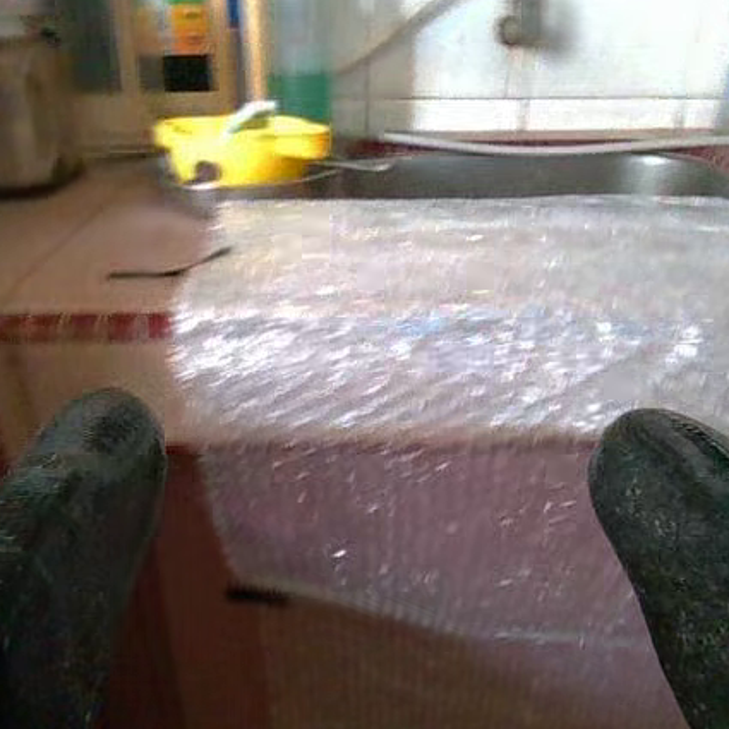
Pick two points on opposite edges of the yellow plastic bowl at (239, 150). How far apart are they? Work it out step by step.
Real size: about 12.1 cm
Edges: (168, 150), (330, 150)
Size in the image = 330 - 168 = 162 px
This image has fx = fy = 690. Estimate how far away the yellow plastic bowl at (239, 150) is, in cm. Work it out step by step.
Depth = focal length * real size / size in the image = 690 * 12.1 / 162 = 51.5 cm
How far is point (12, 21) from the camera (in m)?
0.527
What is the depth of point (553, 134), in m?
0.820
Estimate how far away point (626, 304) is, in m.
0.342
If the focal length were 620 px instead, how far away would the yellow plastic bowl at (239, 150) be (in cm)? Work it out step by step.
Depth = focal length * real size / size in the image = 620 * 12.1 / 162 = 46.3 cm
